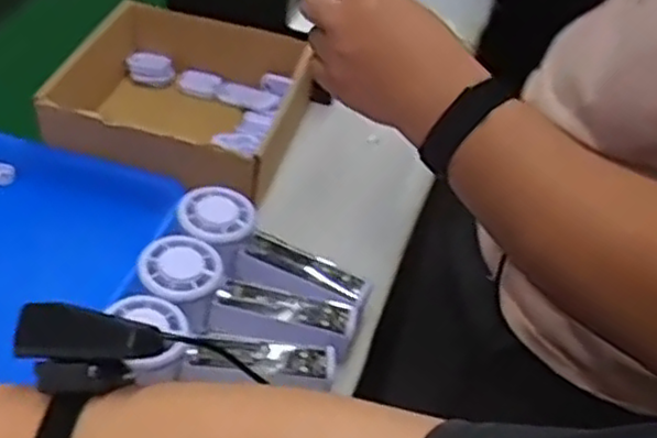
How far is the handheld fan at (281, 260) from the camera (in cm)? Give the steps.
Opposite edges: (189, 191), (357, 309)
True size ≈ 15.4 cm
Apparent size = sqrt((357 - 189)^2 + (309 - 191)^2) = 205 px
Focal length ≈ 750 px
Distance from the camera = focal length * true size / apparent size = 750 * 15.4 / 205 = 56.3 cm
